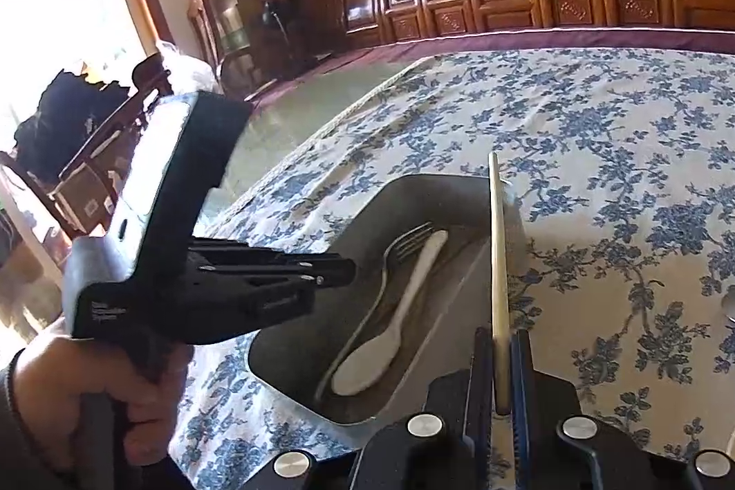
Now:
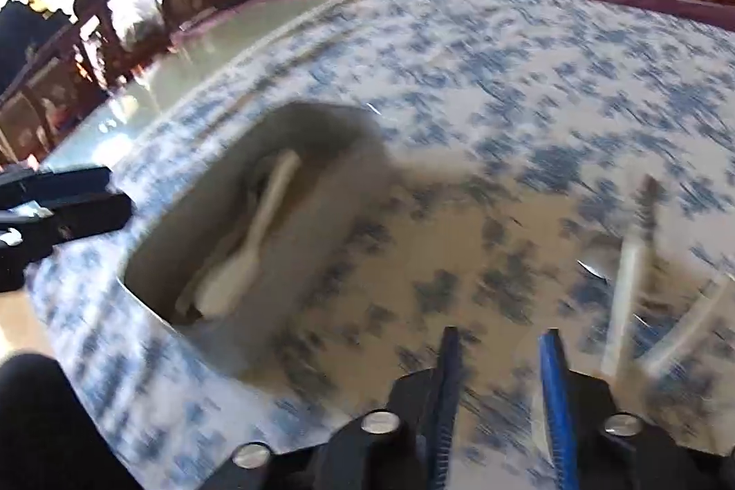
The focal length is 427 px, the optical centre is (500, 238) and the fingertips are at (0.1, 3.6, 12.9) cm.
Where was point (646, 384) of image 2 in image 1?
out of view
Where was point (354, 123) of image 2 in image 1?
[481, 193]
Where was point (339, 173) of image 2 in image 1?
[484, 245]
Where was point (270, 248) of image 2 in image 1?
[414, 325]
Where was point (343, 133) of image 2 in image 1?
[472, 204]
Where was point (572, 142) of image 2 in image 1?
[691, 198]
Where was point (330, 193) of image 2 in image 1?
[475, 267]
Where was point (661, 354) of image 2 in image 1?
out of view
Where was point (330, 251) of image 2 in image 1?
[480, 327]
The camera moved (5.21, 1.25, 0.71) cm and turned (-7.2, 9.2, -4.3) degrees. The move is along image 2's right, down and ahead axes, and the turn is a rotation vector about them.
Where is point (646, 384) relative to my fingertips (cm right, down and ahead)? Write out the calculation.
In image 1: out of view, so can't triangulate
Depth by eye ≈ 19.7 cm
Right of the camera ≈ 7.3 cm
Down from the camera ≈ 7.3 cm
From the fingertips = (right, down, depth) - fingertips = (7.3, 7.3, 19.7) - (0.1, 3.6, 12.9) = (7.2, 3.7, 6.8) cm
Would closing now pinch that exact spot? no
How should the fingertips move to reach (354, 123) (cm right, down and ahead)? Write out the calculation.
In image 1: (481, 193)
Lens distortion: too large to triangulate
Depth by eye ≈ 31.6 cm
Right of the camera ≈ -11.6 cm
Down from the camera ≈ -9.1 cm
From the fingertips = (right, down, depth) - fingertips = (-11.6, -9.1, 31.6) - (0.1, 3.6, 12.9) = (-11.7, -12.7, 18.7) cm
Would closing now pinch that exact spot? no
